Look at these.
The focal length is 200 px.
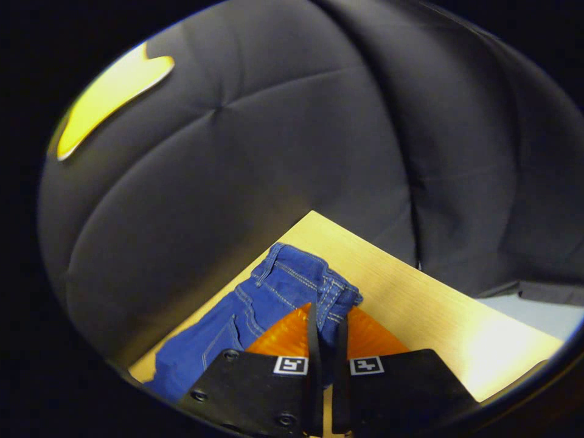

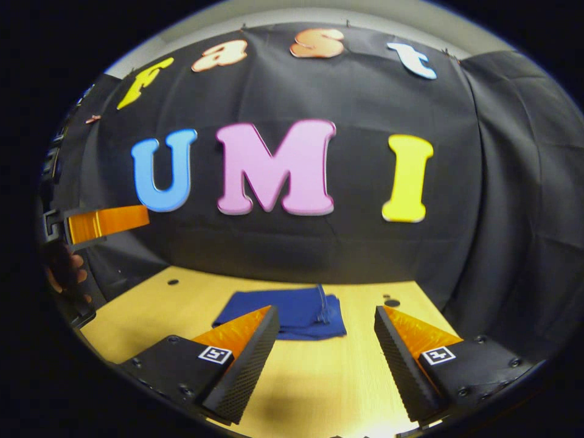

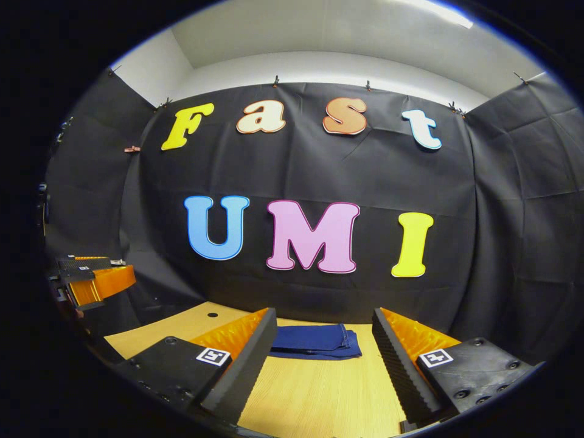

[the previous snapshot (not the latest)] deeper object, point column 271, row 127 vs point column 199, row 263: point column 199, row 263
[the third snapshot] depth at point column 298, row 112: 79.1 centimetres
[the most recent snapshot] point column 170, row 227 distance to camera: 78.1 centimetres
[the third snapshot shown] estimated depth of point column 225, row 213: 80.3 centimetres
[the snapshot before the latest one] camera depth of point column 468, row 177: 45.6 centimetres
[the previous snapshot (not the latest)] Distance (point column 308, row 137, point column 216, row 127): 30.8 centimetres
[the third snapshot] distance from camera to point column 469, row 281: 59.2 centimetres
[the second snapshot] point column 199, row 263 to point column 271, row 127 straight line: 62.9 centimetres
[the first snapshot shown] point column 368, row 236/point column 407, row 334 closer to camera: point column 407, row 334
